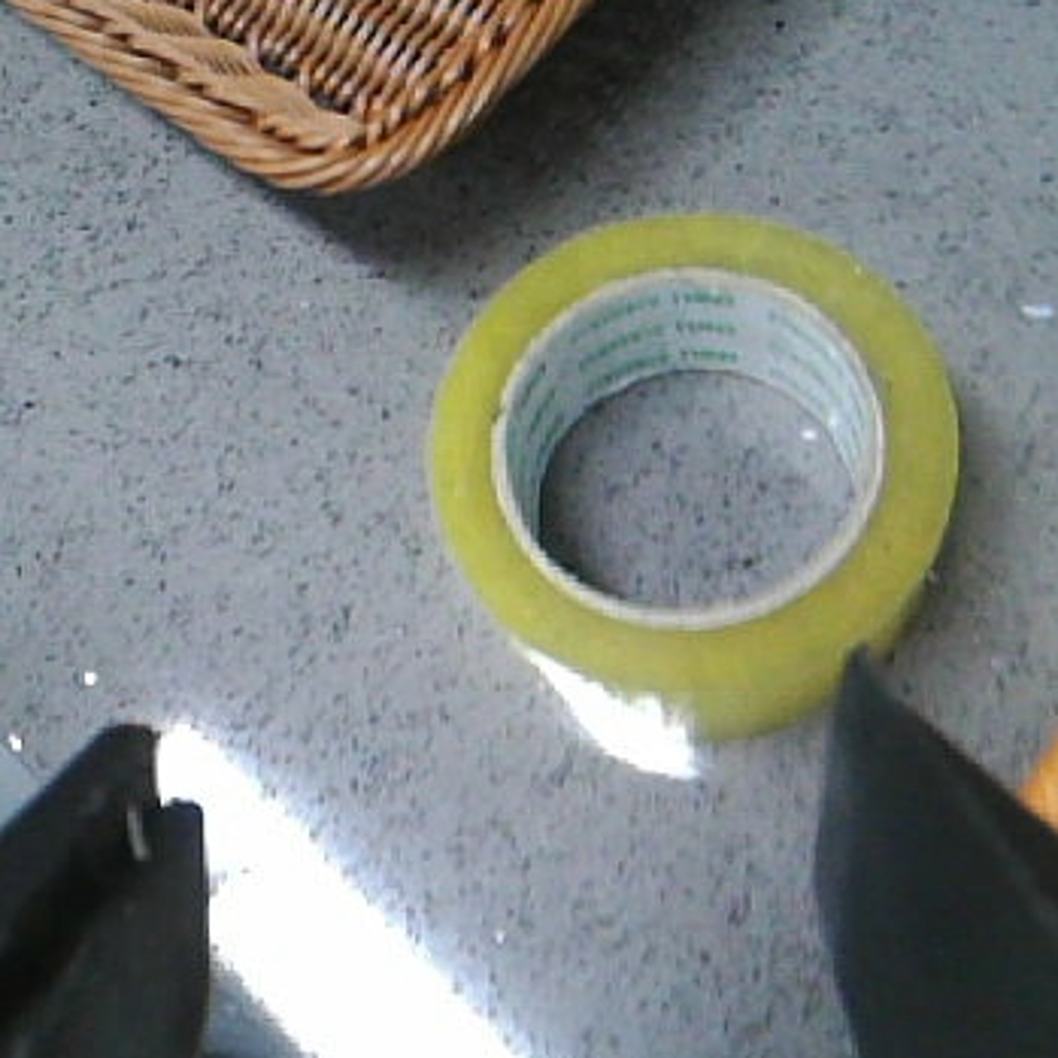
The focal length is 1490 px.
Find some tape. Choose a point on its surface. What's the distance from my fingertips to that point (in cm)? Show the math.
Where the fingertips would meet: at (510, 823), depth ~ 11.7 cm
Tape: at (668, 295), depth ~ 33.6 cm
Forward = object depth - fingertip depth = 33.6 - 11.7 = 21.9 cm
Right of the fingertips ~ 4.1 cm
Down from the fingertips ~ -5.9 cm
Distance = sqrt(forward**2 + right**2 + down**2) = sqrt(21.9**2 + 4.1**2 + (-5.9)**2) = 23.0 cm
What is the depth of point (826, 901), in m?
0.115
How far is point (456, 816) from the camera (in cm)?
34.0
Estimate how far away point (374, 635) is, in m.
0.361
